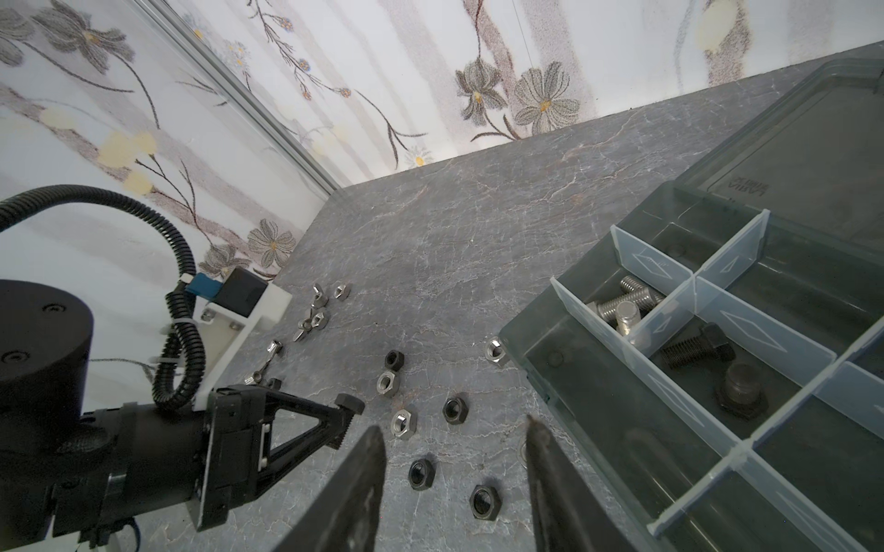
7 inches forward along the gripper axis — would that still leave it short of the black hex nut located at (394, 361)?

yes

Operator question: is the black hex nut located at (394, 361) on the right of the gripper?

no

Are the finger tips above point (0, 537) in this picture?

yes

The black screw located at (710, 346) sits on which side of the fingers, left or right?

right

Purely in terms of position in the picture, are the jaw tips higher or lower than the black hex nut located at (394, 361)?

lower

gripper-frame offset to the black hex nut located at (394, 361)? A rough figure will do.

left 3 inches, then down 7 inches, then forward 9 inches

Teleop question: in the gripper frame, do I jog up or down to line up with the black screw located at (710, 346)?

down

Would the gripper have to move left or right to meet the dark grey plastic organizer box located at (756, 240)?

right

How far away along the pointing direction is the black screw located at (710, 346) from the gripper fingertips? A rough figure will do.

4 inches

